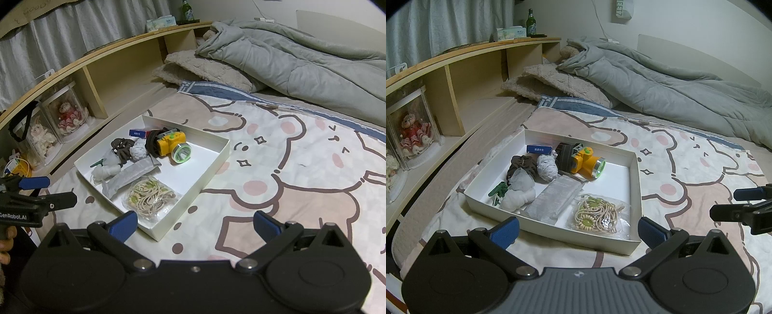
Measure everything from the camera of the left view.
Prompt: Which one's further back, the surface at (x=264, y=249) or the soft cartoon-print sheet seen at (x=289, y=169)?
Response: The soft cartoon-print sheet seen at (x=289, y=169).

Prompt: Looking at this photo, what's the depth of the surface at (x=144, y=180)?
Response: About 37.1 cm.

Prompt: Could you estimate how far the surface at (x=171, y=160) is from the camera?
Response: About 44.3 cm.

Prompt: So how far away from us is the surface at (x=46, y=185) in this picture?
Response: About 21.7 cm.

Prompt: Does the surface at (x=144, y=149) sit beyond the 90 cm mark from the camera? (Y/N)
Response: N.

